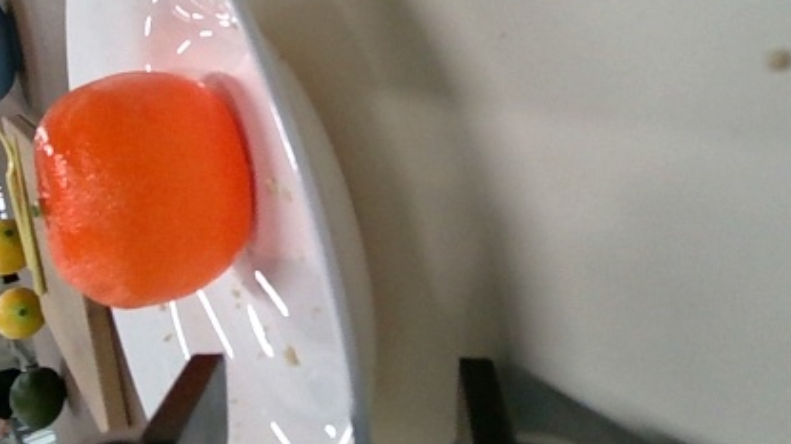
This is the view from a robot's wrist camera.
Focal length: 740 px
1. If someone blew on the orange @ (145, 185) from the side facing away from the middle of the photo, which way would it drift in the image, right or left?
right
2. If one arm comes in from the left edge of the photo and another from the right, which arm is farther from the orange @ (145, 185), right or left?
right
